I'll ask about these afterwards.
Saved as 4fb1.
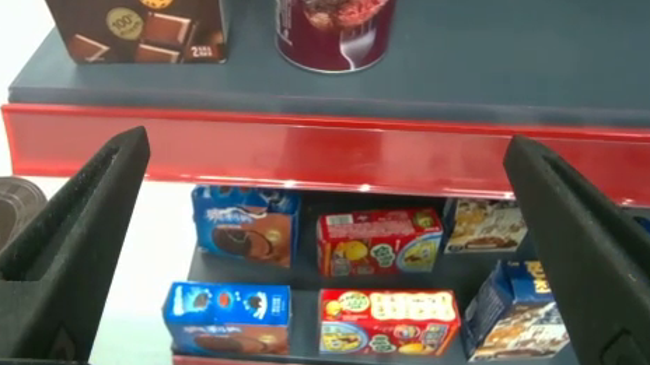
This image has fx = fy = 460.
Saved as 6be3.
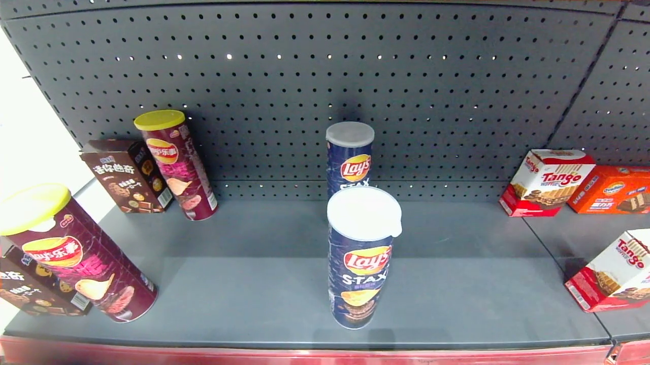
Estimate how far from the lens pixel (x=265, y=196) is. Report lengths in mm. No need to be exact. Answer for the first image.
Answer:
559 mm.
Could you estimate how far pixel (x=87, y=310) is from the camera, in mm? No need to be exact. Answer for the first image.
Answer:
89 mm.
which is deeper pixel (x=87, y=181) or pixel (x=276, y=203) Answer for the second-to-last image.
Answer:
Pixel (x=276, y=203).
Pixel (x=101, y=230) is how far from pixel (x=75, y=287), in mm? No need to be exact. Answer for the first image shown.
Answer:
16 mm.
